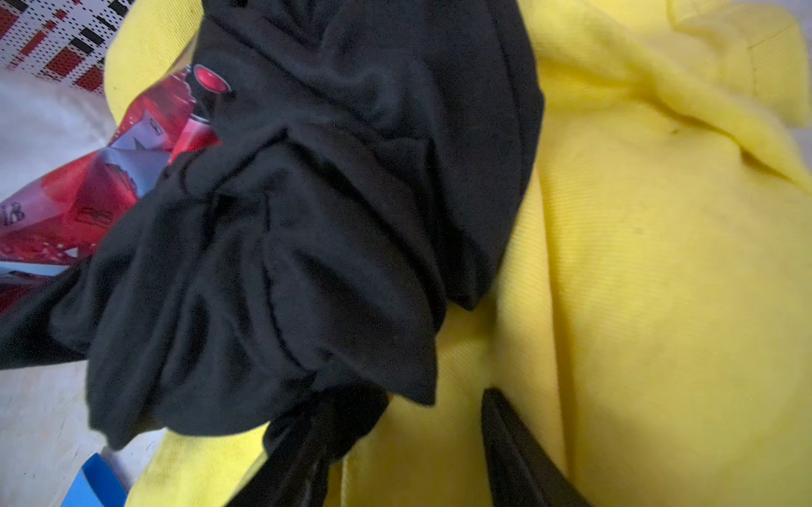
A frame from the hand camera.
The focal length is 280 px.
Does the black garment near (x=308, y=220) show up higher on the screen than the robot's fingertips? yes
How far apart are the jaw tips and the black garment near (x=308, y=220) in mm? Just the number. 67
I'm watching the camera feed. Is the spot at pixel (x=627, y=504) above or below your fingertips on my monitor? below
